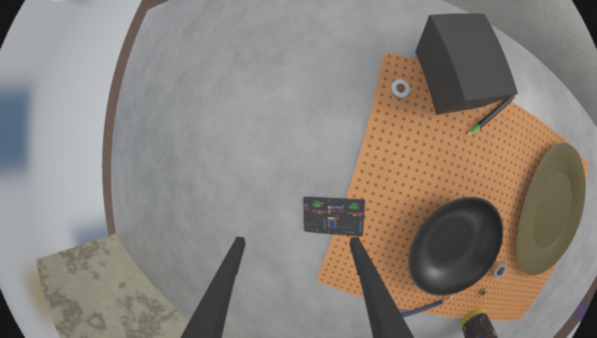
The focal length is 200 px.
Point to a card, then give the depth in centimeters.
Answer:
(334, 215), 26.5 centimeters

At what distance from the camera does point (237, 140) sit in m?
0.311

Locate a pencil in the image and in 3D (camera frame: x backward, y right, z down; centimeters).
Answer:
(425, 308), at (-21.8, 20.3, 22.2)

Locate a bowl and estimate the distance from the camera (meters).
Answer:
(455, 246), 0.203 meters

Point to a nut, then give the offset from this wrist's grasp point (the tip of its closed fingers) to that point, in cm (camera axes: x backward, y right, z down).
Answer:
(495, 267), offset (-1.6, 30.4, 9.2)

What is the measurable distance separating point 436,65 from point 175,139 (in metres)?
0.465

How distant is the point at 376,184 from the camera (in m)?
0.242

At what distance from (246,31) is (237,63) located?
6.5 cm

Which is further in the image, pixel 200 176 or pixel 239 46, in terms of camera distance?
pixel 200 176

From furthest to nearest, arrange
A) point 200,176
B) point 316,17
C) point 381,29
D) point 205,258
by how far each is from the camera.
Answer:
point 205,258 → point 200,176 → point 316,17 → point 381,29

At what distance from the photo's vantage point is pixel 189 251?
1.310ft

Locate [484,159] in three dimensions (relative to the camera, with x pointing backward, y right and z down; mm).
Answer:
(-183, 247, -13)

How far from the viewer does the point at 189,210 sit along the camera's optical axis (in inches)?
14.79

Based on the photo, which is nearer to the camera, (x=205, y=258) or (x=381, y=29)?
(x=381, y=29)

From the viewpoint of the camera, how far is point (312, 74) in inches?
10.12

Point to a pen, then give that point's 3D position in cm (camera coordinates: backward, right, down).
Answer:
[492, 114], at (-16.5, 25.2, -7.1)

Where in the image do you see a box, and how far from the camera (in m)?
(463, 63), 0.117 m

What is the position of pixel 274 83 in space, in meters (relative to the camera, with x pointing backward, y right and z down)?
(-0.278, -0.036, -0.128)

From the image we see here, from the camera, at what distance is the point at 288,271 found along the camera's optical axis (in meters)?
0.305

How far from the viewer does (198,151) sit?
346 millimetres

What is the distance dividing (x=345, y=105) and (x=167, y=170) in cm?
40.1

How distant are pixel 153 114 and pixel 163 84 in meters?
0.083

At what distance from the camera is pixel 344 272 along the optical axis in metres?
0.269
